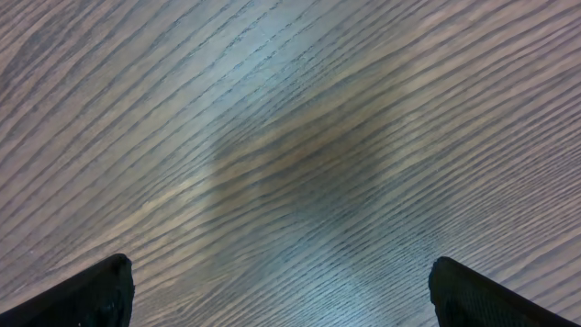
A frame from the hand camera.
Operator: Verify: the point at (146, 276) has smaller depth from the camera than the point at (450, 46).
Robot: No
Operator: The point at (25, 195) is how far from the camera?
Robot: ~0.192 m
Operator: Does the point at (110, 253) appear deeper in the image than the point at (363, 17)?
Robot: Yes
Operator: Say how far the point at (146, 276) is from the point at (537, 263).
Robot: ~0.261 m
